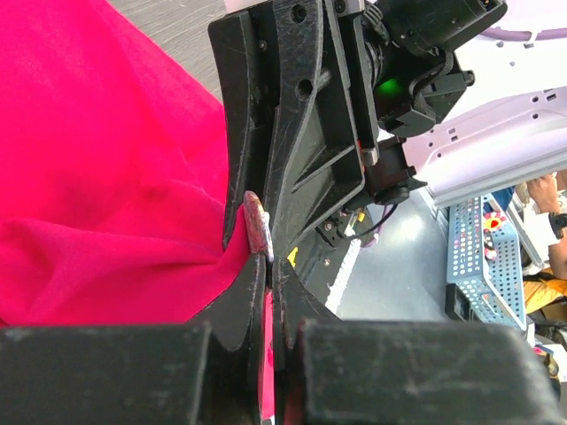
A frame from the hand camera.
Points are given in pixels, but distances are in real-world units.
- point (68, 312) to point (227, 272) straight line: 7 inches
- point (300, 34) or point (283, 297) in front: Point (283, 297)
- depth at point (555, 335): 110 inches
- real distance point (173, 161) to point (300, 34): 12 inches
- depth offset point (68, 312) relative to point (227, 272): 4 inches
